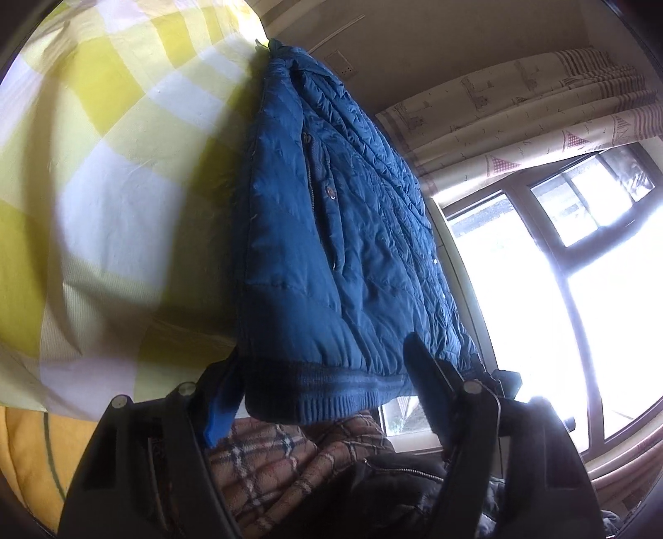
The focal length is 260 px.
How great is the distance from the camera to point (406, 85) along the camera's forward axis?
1.064m

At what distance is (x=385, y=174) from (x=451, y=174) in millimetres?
527

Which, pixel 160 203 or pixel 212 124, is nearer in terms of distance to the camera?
pixel 160 203

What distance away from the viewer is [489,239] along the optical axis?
109.4cm

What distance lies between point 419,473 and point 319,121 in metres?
0.421

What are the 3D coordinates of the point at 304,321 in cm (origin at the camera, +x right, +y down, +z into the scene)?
(-1.0, 1.8, 9.3)

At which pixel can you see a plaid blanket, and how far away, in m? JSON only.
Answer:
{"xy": [281, 456], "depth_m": 0.221}

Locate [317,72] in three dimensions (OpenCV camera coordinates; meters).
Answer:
(-0.020, -0.272, 0.270)

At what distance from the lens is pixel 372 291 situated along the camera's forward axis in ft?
0.597

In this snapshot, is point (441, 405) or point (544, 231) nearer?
point (441, 405)

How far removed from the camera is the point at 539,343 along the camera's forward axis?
78.9 cm

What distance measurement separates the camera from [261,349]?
8.0 cm

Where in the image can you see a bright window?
(559, 270)

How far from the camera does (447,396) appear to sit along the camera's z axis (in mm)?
73

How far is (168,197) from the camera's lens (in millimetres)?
93

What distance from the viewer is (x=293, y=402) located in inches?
3.00

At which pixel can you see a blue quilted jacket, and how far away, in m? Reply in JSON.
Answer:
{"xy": [331, 232], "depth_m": 0.169}

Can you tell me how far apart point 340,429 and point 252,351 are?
0.379 metres

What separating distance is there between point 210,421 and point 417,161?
1.028 meters

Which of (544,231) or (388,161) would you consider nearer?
(388,161)
